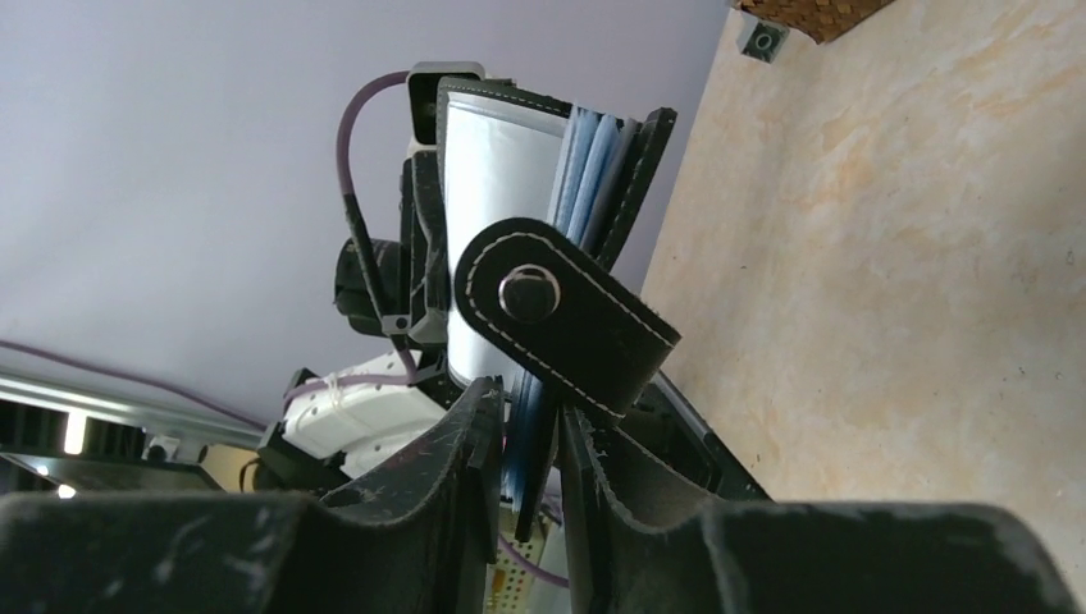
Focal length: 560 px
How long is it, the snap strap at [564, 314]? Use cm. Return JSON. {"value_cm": 4.5}
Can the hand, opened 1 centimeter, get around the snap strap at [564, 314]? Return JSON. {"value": false}
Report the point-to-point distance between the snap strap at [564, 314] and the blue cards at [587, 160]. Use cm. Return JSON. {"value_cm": 3.3}
